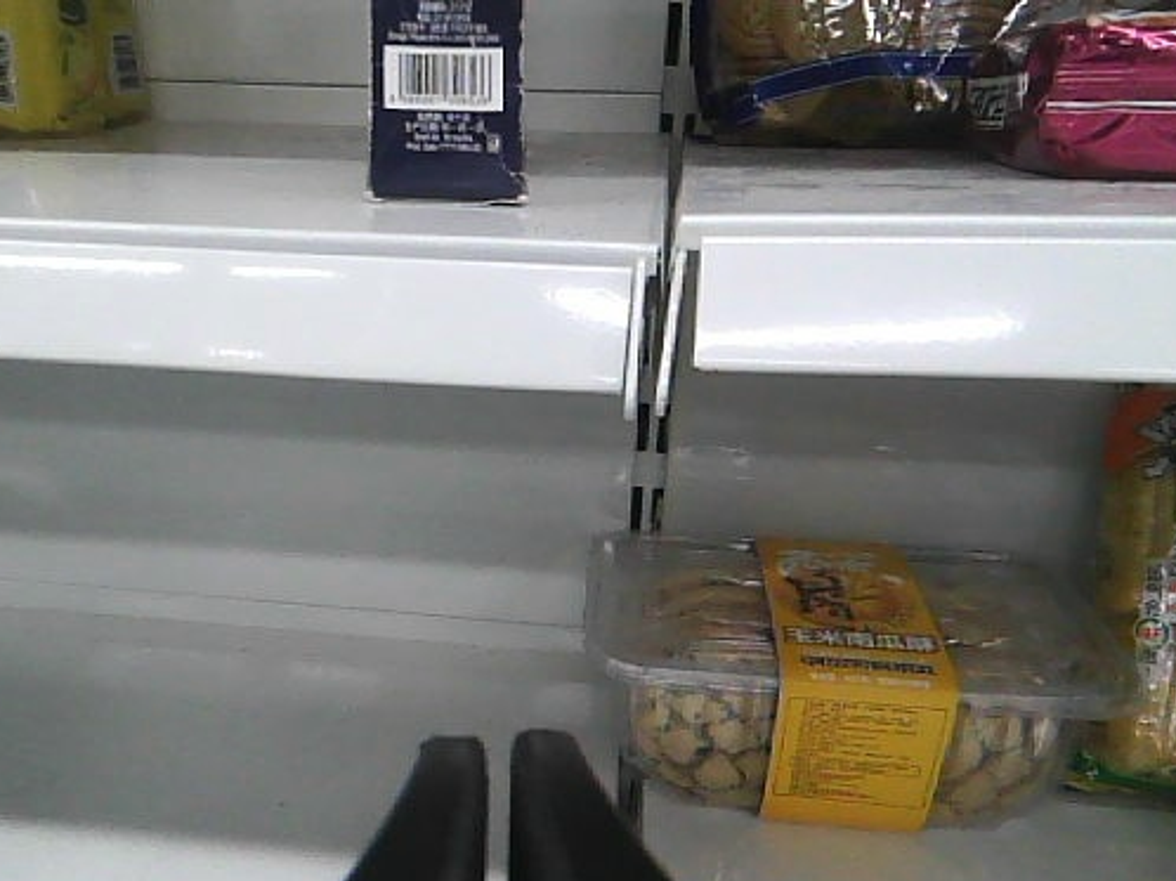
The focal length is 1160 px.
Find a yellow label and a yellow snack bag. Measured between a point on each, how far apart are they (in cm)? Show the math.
Yellow label: at (865, 714), depth ≈ 50.0 cm
Yellow snack bag: at (15, 60), depth ≈ 48.6 cm
Difference across the image ≈ 44.9 cm
Depth difference = 50.0 - 48.6 = 1.4 cm
Distance = √(difference across the image² + depth difference²) = √(44.9² + 1.4²) = 44.9 cm
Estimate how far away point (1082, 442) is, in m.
0.603
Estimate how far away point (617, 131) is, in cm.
58.4
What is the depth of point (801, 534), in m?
0.648
